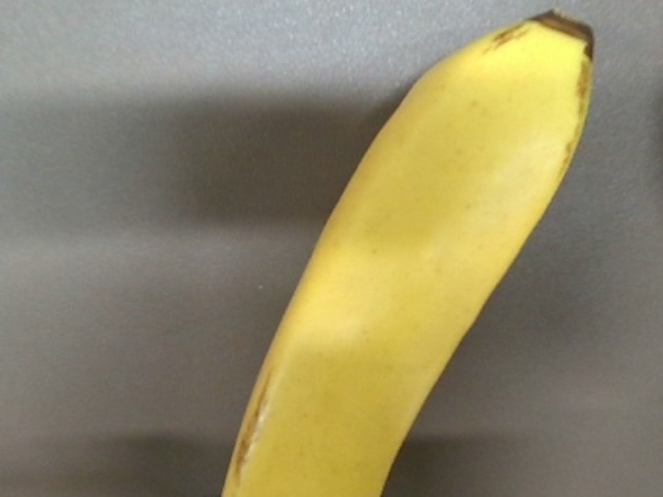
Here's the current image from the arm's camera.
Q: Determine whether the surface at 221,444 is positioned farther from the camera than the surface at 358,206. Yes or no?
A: yes
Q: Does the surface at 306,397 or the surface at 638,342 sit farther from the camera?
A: the surface at 638,342
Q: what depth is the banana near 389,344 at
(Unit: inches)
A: 4.4 inches
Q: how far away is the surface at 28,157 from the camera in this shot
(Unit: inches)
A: 5.6 inches
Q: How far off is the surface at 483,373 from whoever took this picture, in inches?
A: 6.3 inches
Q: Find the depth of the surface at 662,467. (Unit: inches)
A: 6.6 inches
